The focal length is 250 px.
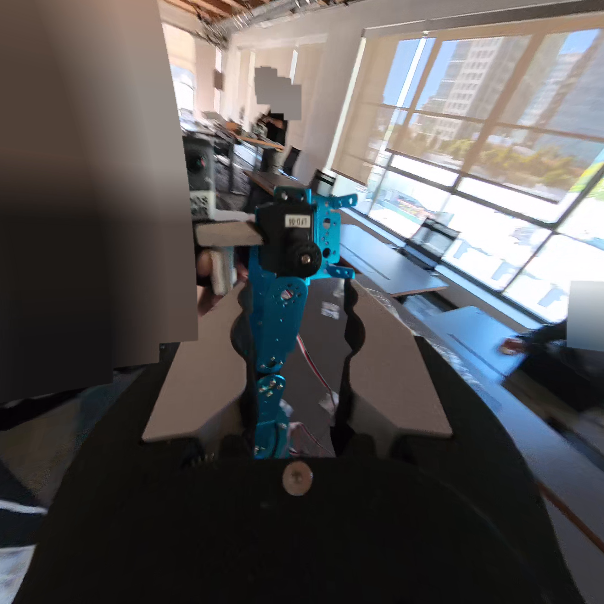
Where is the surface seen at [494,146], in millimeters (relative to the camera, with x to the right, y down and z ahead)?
(2223, -1801, 2928)

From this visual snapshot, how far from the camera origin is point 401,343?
88mm

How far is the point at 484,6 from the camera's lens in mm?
2624

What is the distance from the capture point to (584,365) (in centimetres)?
148.6

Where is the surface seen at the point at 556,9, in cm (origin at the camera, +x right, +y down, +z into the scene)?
(222.7, -255.4, 221.4)

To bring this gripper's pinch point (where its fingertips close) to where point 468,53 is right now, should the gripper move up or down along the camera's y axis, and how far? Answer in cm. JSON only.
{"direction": "up", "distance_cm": 291.6}

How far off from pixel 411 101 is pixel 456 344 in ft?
12.680

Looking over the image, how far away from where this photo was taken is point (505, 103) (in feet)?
9.166

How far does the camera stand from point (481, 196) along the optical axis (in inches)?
122.78

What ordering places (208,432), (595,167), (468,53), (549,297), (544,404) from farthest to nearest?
(468,53) → (549,297) → (595,167) → (544,404) → (208,432)

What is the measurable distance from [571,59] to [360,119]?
8.498ft

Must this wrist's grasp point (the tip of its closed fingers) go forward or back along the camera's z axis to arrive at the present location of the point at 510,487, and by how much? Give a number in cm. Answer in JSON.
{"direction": "back", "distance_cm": 10.1}

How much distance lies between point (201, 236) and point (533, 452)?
65.2 cm

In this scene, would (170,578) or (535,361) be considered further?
(535,361)

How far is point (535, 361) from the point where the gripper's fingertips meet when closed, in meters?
1.656

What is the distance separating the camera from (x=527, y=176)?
8.949 feet

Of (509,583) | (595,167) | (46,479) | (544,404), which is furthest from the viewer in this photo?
(595,167)

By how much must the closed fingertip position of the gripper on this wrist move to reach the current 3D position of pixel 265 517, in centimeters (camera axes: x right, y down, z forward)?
(-0.5, 5.1, -10.8)

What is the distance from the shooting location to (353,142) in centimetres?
449.5

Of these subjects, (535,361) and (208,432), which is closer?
(208,432)

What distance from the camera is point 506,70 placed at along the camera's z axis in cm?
274.3

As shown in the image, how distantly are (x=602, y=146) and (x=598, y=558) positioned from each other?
11.421 feet

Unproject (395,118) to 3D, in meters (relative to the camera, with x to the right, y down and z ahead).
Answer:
(1.418, -2.772, 3.826)

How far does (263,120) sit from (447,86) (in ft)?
8.368

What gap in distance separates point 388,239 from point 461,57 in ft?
7.402

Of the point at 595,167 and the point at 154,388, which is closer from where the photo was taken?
the point at 154,388

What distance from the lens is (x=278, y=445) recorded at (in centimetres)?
27.0
